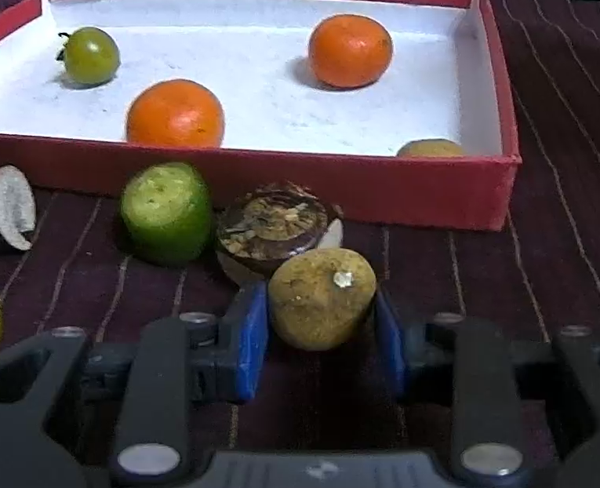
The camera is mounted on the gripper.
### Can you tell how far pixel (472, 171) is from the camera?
approx. 0.194 metres

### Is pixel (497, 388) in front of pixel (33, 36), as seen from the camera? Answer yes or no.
yes

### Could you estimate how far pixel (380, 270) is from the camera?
approx. 0.204 metres

